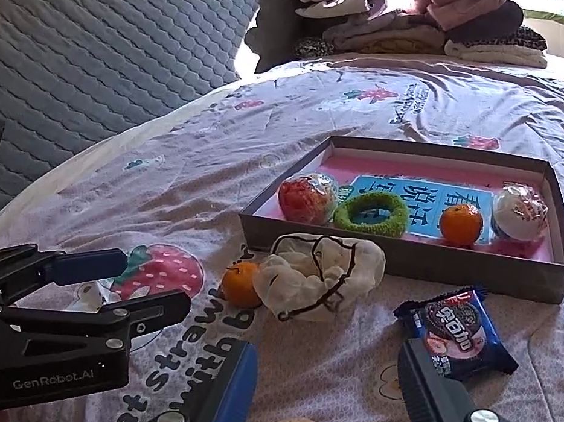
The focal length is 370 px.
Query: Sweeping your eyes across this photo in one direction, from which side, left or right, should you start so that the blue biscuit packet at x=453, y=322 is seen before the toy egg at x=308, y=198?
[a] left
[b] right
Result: [b] right
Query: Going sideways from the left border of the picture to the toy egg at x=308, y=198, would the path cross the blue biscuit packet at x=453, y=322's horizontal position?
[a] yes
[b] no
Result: [b] no
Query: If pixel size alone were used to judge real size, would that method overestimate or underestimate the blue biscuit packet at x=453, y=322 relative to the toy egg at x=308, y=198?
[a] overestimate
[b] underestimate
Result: [a] overestimate
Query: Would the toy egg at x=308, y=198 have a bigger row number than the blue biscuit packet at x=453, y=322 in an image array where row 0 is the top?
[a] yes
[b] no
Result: [b] no
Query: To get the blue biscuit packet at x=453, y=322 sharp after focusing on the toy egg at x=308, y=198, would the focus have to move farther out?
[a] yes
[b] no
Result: [b] no
